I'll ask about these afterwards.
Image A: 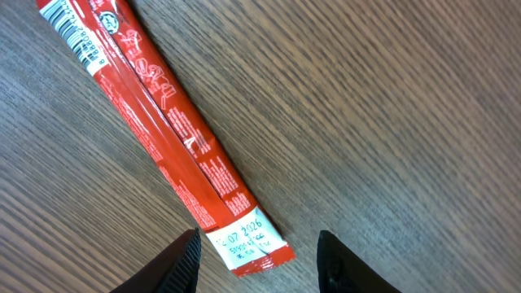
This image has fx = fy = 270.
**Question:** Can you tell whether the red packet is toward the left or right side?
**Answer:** Left

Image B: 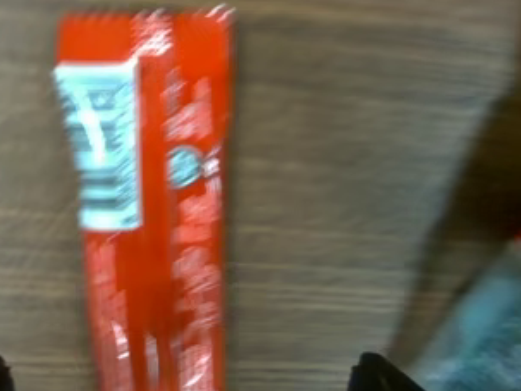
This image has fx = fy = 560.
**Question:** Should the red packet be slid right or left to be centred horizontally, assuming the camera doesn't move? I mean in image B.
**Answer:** Right

